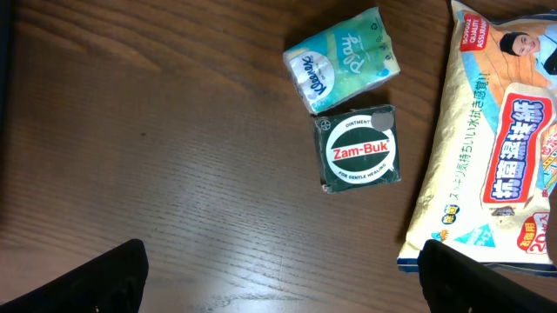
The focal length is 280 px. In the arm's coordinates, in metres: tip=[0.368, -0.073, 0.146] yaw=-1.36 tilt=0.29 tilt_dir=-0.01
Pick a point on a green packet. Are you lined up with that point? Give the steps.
Green packet: pixel (341, 62)
Spot straight below the gripper: (268, 164)
Offset right in the picture ≈ 0.051 m
Offset up in the picture ≈ 0.082 m
Picture right, in the arm's axes = (cos(yaw), sin(yaw)) = (cos(-1.36), sin(-1.36)) = (0.209, -0.978)
Picture up, in the arm's axes = (-sin(yaw), cos(yaw)) = (0.978, 0.209)
Move = offset right * picture right + offset up * picture up = 0.051 * (0.209, -0.978) + 0.082 * (0.978, 0.209) = (0.091, -0.033) m
Target = tip + move = (0.368, -0.073) + (0.091, -0.033) = (0.459, -0.106) m
Distance to move = sqrt(0.091^2 + (-0.033)^2) = 0.097 m
Lined up (within 0.02 m)? 0.097 >= 0.02, so no
